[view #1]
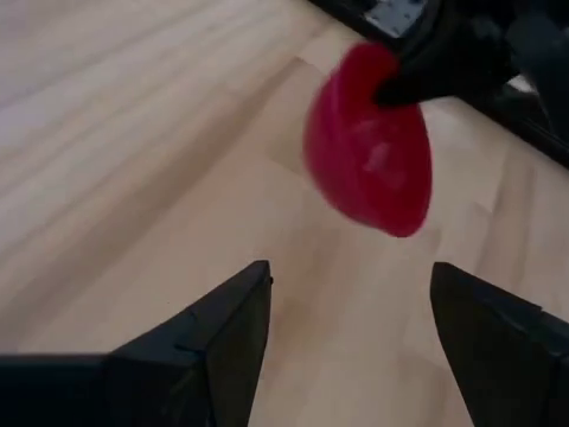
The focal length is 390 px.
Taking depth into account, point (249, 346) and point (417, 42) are 23 cm apart.
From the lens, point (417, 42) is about 24 cm away.
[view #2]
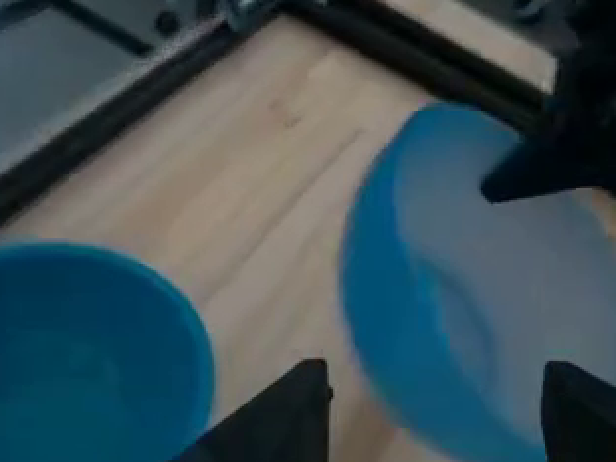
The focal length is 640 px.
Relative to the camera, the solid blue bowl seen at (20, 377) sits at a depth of 34 cm.
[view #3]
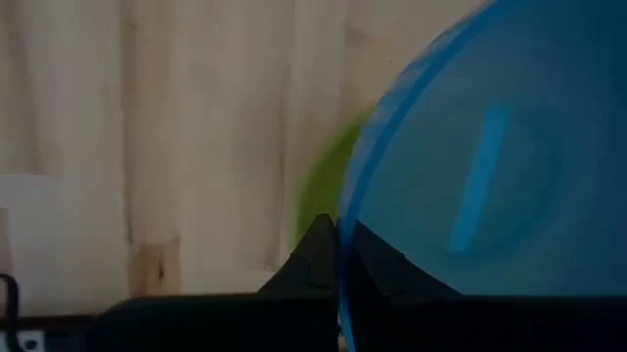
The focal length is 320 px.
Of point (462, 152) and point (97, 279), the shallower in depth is point (462, 152).
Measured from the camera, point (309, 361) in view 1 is 26 cm away.
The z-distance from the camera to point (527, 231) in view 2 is 33 cm.
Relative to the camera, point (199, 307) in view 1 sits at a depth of 8 cm.
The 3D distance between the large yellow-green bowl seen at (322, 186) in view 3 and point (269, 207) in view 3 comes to 5 cm.
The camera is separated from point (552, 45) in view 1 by 15 cm.
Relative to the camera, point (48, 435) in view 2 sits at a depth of 34 cm.
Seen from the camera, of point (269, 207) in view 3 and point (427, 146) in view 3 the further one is point (269, 207) in view 3.
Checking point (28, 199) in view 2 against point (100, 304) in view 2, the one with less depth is point (100, 304) in view 2.
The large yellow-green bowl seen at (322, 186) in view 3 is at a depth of 30 cm.
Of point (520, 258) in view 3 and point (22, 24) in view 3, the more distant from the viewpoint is point (22, 24) in view 3.
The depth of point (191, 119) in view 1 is 35 cm.
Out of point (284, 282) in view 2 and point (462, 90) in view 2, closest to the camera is point (284, 282) in view 2.
